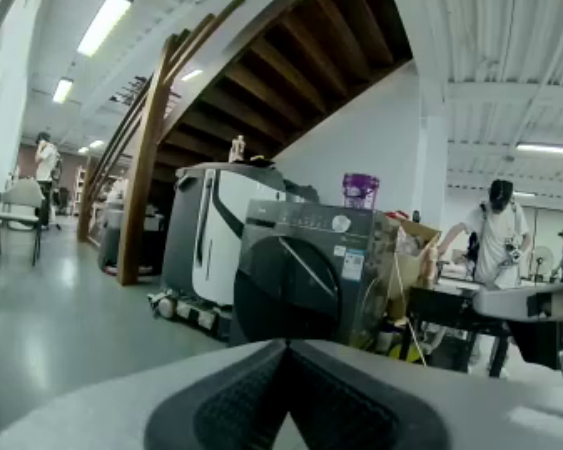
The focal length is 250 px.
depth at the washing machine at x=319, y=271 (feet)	3
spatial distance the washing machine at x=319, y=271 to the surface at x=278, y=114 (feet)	6
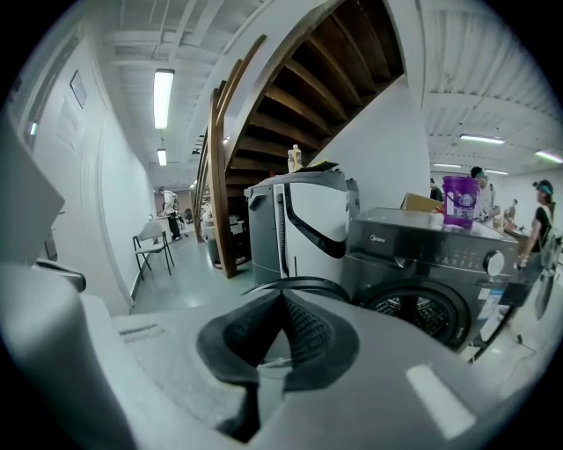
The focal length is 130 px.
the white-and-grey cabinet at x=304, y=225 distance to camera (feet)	2
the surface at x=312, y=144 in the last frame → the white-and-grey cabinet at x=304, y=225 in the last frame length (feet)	5
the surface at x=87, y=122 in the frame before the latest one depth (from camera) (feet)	15
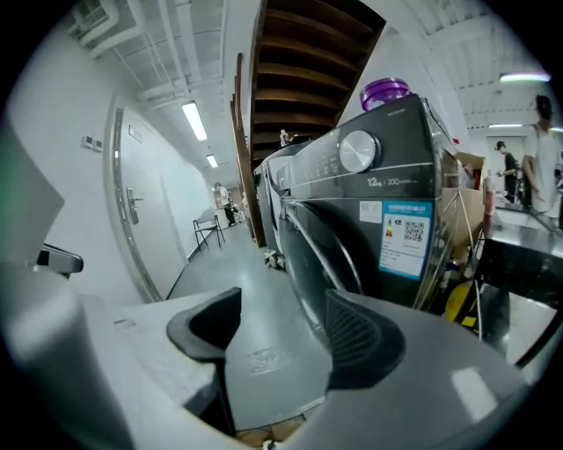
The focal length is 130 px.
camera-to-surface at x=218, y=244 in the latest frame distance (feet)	9
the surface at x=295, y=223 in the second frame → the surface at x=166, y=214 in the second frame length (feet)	13
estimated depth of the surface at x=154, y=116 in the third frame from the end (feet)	6
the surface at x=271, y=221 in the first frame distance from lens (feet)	4
